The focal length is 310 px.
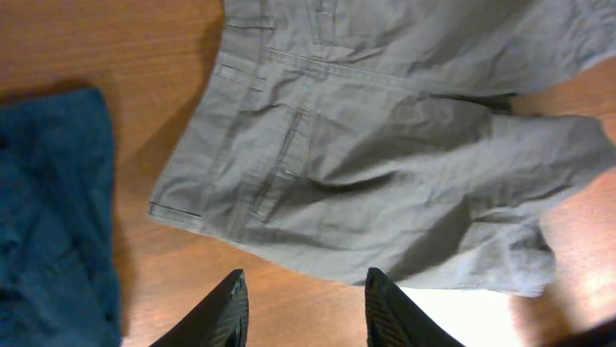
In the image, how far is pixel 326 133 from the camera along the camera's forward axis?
345 millimetres

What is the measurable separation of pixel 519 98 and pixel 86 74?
1.614 ft

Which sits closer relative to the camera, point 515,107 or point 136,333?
point 136,333

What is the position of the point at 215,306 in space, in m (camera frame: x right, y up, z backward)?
(-0.021, -0.030, -0.070)

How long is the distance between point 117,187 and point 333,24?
0.912 feet

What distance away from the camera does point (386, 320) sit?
71 millimetres

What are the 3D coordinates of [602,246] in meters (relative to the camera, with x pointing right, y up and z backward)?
(0.432, -0.106, -0.458)

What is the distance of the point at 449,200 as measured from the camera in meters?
0.370

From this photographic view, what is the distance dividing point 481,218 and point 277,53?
0.301 meters

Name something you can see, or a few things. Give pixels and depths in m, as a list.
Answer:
- shorts (385, 145): 0.357 m

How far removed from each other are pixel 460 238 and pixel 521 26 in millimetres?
276

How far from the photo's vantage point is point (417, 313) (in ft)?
0.217

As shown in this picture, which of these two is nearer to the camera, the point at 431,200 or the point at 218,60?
the point at 218,60

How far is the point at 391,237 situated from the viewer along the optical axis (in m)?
0.351

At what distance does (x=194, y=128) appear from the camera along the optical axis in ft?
1.036

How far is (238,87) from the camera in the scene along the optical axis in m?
0.321

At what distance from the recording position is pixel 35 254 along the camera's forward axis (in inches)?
9.78

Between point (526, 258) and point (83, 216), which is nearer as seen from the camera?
point (83, 216)
